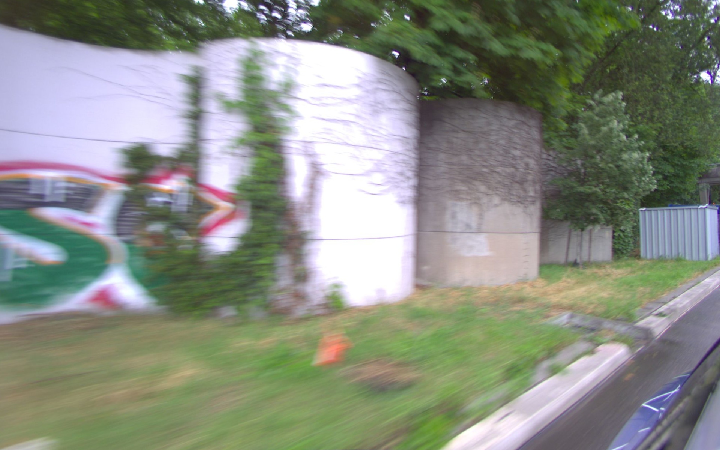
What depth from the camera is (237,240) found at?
18.8ft

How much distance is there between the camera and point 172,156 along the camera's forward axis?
20.6 feet

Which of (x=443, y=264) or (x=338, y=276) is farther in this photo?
(x=443, y=264)

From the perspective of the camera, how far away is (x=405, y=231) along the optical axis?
7.26 m

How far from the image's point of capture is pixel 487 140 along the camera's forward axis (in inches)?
340

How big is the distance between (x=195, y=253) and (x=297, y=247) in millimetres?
1602

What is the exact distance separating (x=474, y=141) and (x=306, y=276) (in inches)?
203

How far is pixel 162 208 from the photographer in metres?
6.27

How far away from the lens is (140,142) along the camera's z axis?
636 cm

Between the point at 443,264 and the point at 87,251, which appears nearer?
the point at 87,251

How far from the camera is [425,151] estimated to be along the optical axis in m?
8.82

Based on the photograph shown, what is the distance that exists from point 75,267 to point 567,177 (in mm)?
13114

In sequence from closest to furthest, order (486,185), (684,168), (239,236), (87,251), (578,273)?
(239,236)
(87,251)
(486,185)
(578,273)
(684,168)

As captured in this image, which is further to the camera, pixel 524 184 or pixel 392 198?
pixel 524 184

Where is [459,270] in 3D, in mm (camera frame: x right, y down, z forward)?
(2422, 1124, 8668)

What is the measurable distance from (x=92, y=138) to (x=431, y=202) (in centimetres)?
673

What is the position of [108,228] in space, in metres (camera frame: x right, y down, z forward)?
(-4.17, 0.12, 6.28)

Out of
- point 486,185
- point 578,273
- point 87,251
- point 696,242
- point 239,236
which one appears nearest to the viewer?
point 239,236

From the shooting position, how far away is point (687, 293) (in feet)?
24.4

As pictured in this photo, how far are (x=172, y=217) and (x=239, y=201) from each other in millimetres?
1357

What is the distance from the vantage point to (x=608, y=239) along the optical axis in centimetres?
1385

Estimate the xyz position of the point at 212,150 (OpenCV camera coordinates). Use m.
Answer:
(-2.31, -1.09, 6.04)

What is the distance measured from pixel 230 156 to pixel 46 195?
9.67ft
